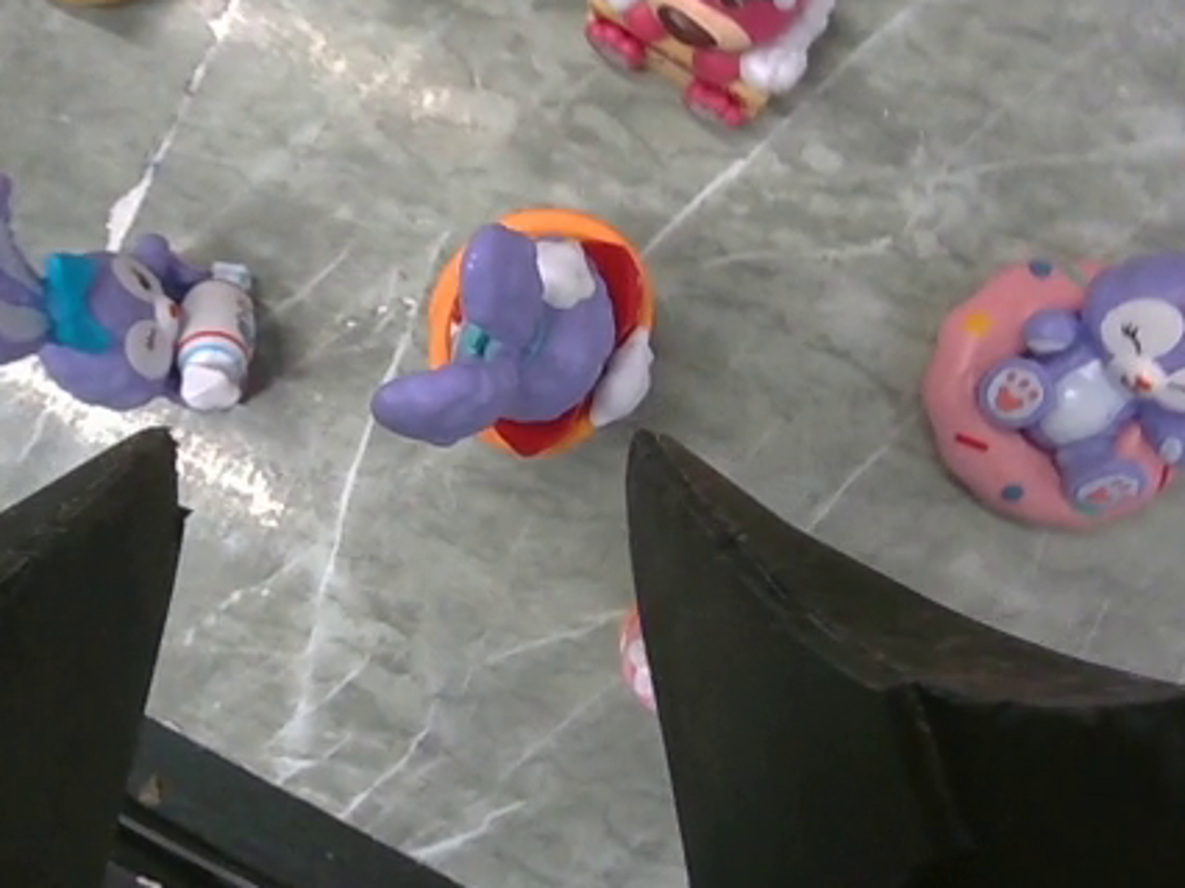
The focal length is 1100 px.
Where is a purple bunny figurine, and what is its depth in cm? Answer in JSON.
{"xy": [129, 329], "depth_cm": 23.7}
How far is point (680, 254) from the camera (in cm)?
27.4
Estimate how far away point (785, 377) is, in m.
0.271
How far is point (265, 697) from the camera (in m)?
0.283
